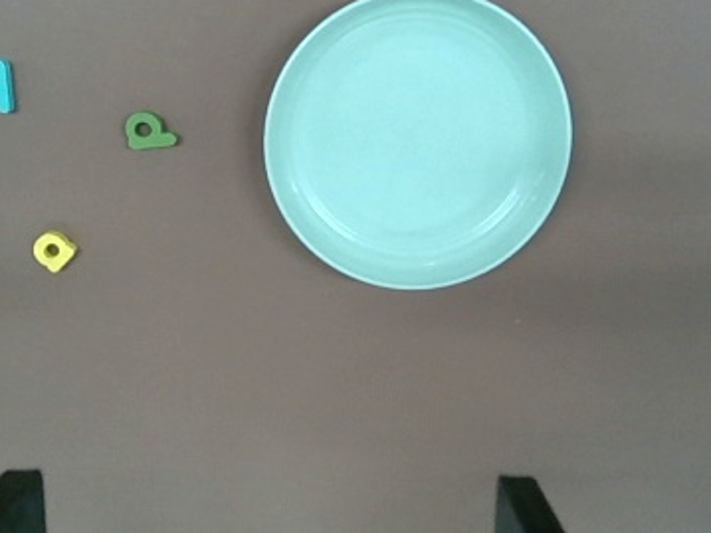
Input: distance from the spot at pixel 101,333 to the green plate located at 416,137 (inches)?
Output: around 10.6 in
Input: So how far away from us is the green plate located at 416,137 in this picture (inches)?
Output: around 20.2 in
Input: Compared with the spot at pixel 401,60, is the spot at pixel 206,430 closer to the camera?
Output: nope
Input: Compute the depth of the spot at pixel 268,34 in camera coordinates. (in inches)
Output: around 19.3 in
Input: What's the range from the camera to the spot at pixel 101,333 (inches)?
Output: around 22.1 in
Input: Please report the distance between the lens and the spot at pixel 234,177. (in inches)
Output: around 20.6 in
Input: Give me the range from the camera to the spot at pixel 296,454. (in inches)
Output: around 23.6 in
